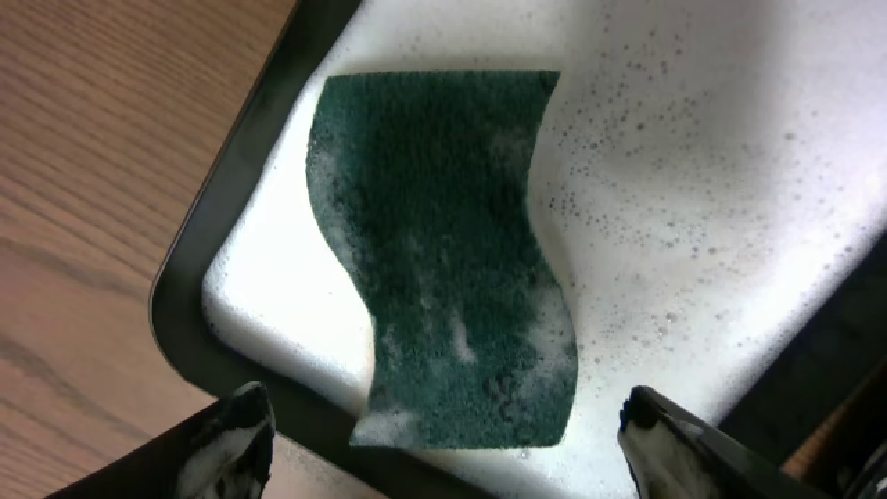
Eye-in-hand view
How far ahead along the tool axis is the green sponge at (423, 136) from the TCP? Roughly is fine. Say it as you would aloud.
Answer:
Seven centimetres.
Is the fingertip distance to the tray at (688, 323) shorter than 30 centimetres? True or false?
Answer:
True.
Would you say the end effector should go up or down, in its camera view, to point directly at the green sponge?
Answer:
Up.
